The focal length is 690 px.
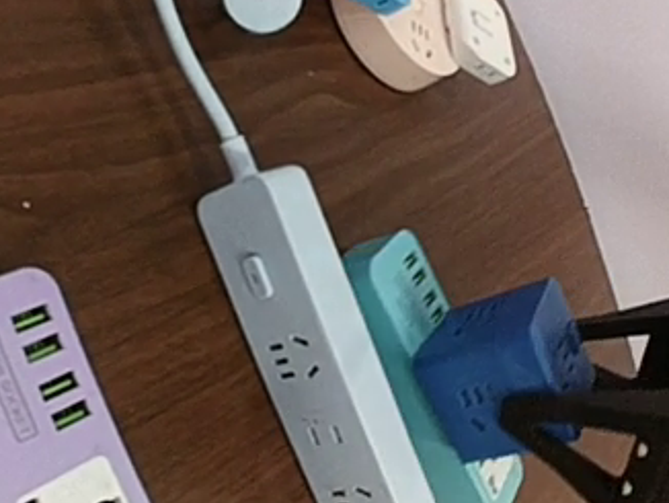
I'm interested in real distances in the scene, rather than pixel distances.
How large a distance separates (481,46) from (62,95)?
271 millimetres

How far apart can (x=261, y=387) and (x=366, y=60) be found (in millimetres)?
203

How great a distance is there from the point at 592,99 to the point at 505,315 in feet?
1.325

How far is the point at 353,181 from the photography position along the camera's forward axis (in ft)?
1.197

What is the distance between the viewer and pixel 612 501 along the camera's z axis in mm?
257

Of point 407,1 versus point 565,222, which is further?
point 565,222

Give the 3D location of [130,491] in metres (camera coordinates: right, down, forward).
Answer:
(-0.063, 0.075, 0.200)

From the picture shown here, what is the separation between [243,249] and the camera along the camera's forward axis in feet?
0.905

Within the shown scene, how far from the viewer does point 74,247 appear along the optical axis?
0.783 feet

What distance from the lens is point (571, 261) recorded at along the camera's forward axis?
1.819 feet

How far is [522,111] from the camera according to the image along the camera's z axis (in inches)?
21.76

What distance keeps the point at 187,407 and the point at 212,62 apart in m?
0.157

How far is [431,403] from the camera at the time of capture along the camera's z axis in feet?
1.005

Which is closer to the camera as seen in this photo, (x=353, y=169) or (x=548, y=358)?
(x=548, y=358)

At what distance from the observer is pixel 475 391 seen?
294 millimetres

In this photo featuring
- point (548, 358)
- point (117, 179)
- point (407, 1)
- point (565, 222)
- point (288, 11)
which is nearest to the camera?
point (117, 179)

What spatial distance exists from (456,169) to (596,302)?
0.722 feet

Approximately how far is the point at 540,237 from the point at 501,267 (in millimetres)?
78

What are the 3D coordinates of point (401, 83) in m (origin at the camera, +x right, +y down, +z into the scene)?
(0.040, -0.101, 0.406)

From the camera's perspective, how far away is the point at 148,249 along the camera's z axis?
262mm

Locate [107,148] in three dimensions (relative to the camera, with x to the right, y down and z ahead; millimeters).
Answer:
(-88, -40, 258)

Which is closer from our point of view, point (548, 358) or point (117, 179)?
point (117, 179)

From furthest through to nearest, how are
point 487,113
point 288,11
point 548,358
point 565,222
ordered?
point 565,222, point 487,113, point 288,11, point 548,358
